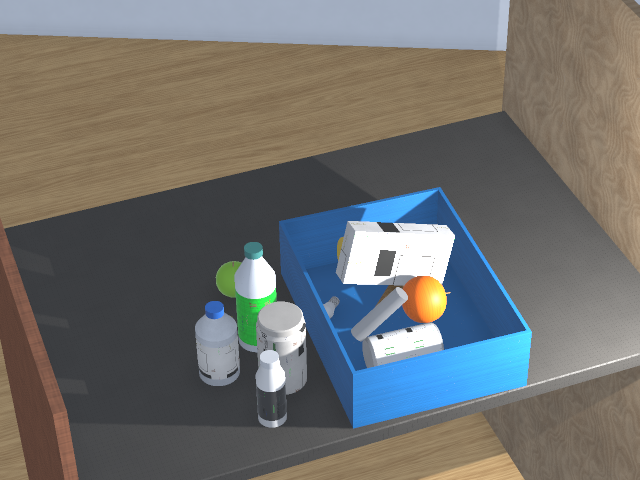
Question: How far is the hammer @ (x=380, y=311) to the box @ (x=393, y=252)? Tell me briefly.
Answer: Best guess: 0.11 metres.

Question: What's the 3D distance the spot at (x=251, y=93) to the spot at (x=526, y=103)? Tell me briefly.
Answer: About 1.86 metres apart.

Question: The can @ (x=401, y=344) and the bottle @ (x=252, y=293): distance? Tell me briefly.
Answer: Roughly 0.26 metres in a straight line.

